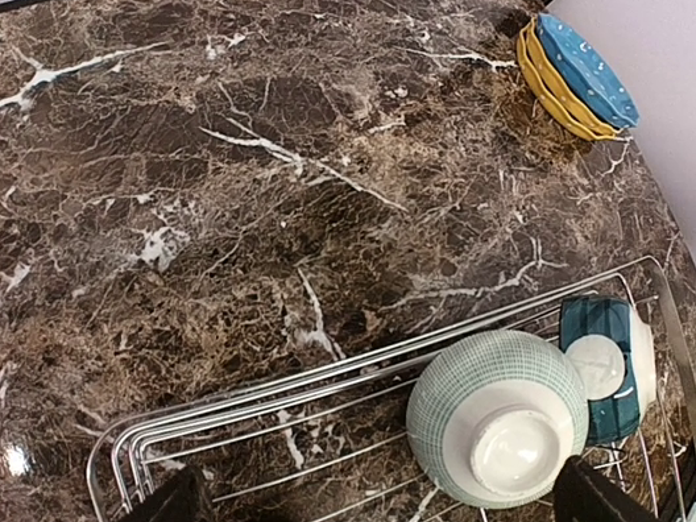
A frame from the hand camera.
the gridded bowl at <497, 406> along-axis offset from the gripper tips - 9.8 cm
end effector advance needed to reach the dish rack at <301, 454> - 12.1 cm
the dish rack side relative to gripper (left/right) - Left
sideways move to the gridded bowl at <497, 406> - 5.8 cm right
